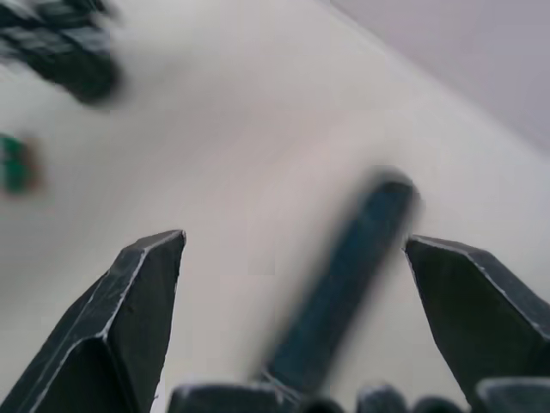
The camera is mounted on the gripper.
I need to know: is the point at (90, 27) nearer the camera than the point at (490, 261) is?
A. No
B. Yes

A

I need to know: is the point at (96, 66) nearer the camera than the point at (372, 267) is?
A. No
B. Yes

A

I need to know: is the point at (357, 324) nearer the camera than the point at (491, 261) is?
A. Yes
B. No

B

